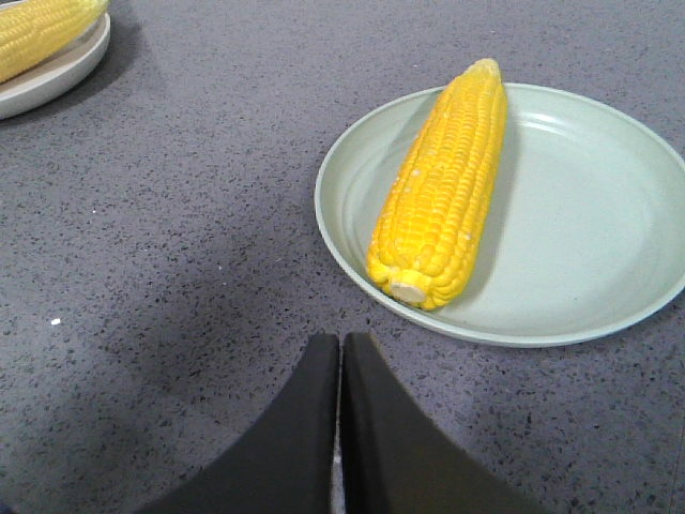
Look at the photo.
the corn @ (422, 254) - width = 4.8 cm.
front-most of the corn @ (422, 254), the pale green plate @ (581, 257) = The corn.
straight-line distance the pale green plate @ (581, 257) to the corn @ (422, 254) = 9.5 cm.
